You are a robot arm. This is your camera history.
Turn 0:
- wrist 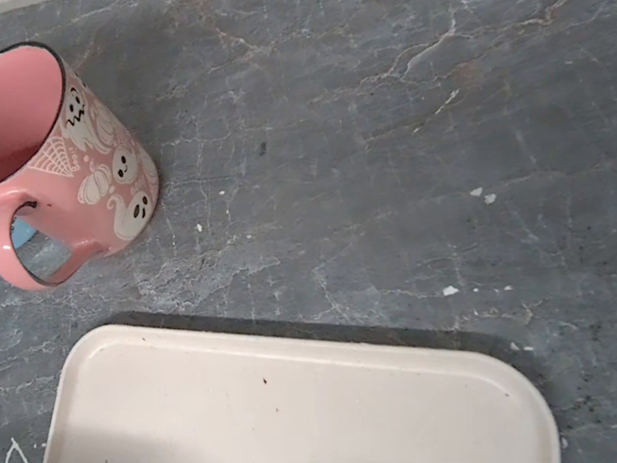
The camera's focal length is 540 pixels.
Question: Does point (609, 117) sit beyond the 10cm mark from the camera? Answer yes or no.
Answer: Yes.

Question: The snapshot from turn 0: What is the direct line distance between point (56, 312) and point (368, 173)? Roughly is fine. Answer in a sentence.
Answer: The segment joining point (56, 312) and point (368, 173) has a length of 23cm.

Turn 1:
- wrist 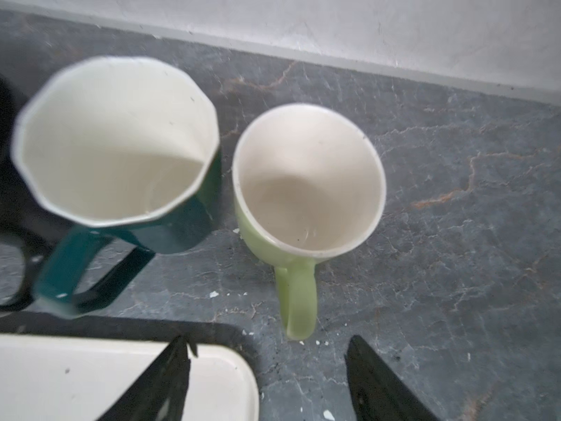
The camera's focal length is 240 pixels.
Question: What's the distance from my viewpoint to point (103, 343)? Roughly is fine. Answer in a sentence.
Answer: The depth of point (103, 343) is 16cm.

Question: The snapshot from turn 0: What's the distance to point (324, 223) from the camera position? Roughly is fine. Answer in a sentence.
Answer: Relative to the camera, point (324, 223) sits at a depth of 34cm.

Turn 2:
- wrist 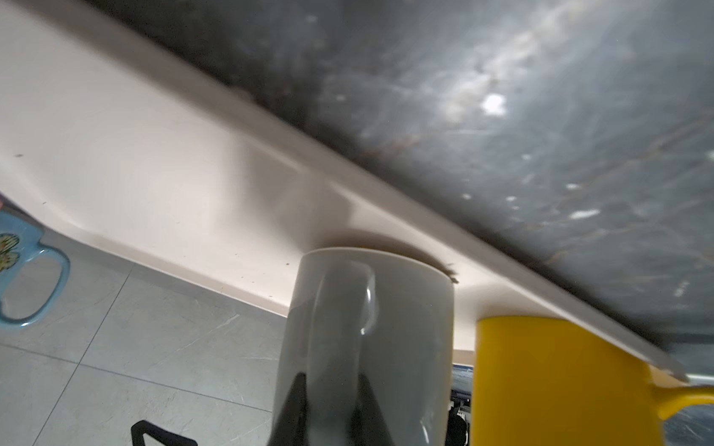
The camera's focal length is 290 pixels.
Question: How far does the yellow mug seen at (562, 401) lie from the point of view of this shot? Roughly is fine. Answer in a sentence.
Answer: The depth at the yellow mug seen at (562, 401) is 14cm.

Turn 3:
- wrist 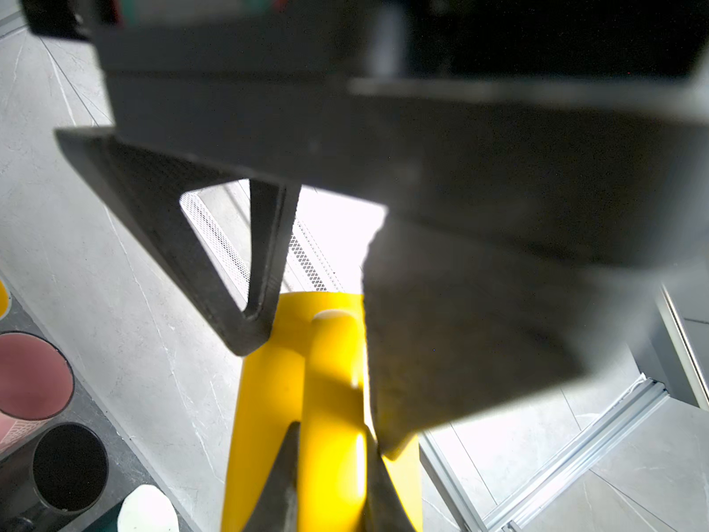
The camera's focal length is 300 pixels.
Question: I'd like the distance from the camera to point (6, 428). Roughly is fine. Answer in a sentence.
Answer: From the viewpoint of this photo, point (6, 428) is 22cm away.

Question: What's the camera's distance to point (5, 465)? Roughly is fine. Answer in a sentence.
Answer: The depth at point (5, 465) is 23cm.

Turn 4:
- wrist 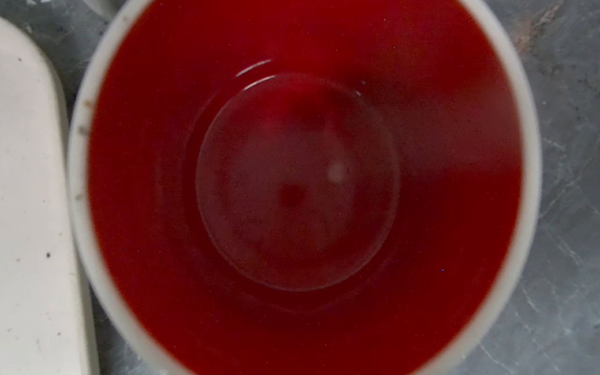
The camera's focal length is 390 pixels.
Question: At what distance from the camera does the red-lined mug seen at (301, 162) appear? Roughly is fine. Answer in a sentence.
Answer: Seen from the camera, the red-lined mug seen at (301, 162) lies at a depth of 14cm.

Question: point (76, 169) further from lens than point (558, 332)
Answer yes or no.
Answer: No.

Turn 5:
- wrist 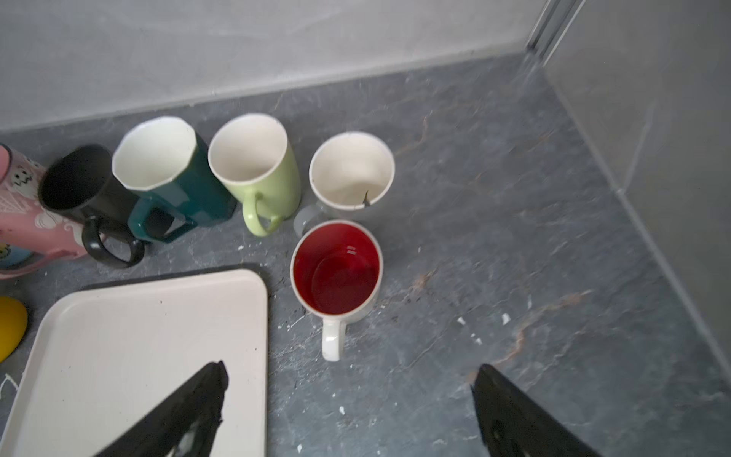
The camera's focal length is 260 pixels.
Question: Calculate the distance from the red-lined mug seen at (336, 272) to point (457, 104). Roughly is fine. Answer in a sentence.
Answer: The direct distance between the red-lined mug seen at (336, 272) and point (457, 104) works out to 31cm.

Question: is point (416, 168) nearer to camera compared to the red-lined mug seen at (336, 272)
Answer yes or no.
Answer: No.

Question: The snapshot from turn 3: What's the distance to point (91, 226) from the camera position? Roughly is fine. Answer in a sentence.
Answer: Along the camera's viewing axis, point (91, 226) is 46cm out.

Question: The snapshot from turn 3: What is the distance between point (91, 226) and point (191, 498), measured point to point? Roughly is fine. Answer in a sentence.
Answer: Point (91, 226) and point (191, 498) are 48cm apart.

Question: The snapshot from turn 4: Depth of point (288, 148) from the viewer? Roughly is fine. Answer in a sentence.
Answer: From where the picture was taken, point (288, 148) is about 14cm away.

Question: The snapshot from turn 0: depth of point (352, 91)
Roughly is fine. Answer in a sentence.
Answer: From where the picture was taken, point (352, 91) is about 37cm away.

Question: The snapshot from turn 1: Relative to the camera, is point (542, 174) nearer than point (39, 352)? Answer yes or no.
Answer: No.

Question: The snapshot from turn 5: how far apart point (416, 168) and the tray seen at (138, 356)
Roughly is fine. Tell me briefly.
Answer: Straight-line distance, point (416, 168) to the tray seen at (138, 356): 40cm.

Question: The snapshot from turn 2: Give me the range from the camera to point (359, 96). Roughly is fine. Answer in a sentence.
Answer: Point (359, 96) appears at a camera distance of 7cm.

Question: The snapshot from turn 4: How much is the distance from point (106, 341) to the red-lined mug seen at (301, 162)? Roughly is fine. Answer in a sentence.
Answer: The actual distance between point (106, 341) and the red-lined mug seen at (301, 162) is close to 9cm.

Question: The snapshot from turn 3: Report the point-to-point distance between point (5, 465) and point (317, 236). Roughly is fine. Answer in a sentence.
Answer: The distance of point (5, 465) from point (317, 236) is about 45cm.

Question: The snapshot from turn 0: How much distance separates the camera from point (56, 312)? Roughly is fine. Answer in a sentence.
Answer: Point (56, 312) sits 36cm from the camera.

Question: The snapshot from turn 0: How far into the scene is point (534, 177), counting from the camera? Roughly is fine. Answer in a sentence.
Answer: Looking through the camera, point (534, 177) is about 33cm away.

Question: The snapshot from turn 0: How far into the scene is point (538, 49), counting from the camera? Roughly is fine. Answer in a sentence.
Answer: Looking through the camera, point (538, 49) is about 35cm away.

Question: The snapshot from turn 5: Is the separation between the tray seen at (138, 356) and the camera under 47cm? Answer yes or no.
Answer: Yes.

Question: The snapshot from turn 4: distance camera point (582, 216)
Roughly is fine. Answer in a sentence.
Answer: Measured from the camera, point (582, 216) is 15cm away.

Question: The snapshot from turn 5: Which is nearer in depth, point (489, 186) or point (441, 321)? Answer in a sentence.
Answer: Of point (489, 186) and point (441, 321), the camera is closer to point (441, 321).

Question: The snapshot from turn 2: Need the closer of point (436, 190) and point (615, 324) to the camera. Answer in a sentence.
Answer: Comparing how far point (436, 190) and point (615, 324) are from the camera, the nearer is point (436, 190).

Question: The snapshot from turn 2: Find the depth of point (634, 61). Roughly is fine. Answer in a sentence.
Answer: From the lens, point (634, 61) is about 5cm away.

